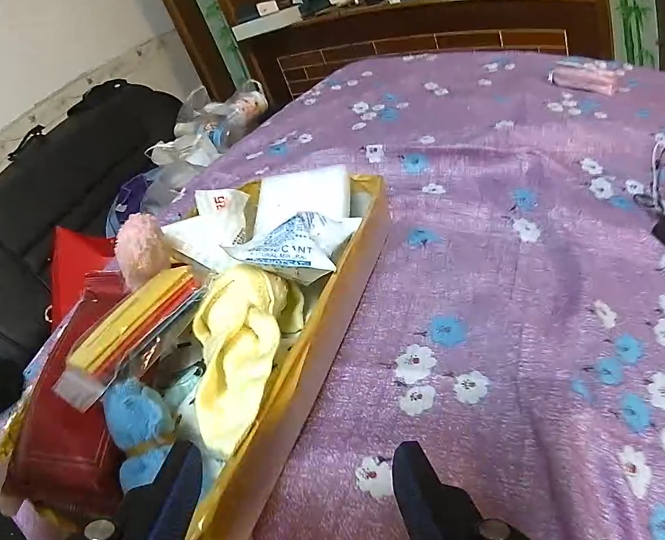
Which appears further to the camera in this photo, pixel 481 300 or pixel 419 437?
pixel 481 300

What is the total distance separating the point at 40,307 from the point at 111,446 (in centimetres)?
97.9

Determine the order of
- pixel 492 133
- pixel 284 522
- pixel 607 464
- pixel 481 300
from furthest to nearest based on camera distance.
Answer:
pixel 492 133, pixel 481 300, pixel 284 522, pixel 607 464

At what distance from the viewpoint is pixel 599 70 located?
48.5 centimetres

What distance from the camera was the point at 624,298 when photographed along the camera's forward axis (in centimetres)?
21.4

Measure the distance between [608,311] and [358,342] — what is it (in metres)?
0.15

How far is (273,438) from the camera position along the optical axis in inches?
6.60

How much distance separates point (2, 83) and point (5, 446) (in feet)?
4.71

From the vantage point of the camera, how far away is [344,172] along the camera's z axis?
0.30 meters

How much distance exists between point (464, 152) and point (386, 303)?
180 mm

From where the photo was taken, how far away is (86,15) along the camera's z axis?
124.0 cm

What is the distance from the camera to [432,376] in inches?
8.39

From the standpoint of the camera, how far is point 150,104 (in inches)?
52.22

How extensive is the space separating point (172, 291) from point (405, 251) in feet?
0.54

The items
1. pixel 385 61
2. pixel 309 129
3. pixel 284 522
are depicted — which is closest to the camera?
pixel 284 522

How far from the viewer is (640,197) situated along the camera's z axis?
279 millimetres

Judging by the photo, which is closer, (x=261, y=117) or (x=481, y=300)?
(x=481, y=300)

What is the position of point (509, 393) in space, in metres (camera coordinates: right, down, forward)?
(0.091, 0.059, 0.193)

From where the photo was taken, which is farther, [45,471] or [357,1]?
[357,1]

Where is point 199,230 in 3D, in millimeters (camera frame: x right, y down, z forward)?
(-88, -28, 272)

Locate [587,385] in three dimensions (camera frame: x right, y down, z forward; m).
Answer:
(0.130, 0.052, 0.178)

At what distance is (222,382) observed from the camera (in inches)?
6.81

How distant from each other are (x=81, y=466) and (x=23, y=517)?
123 mm
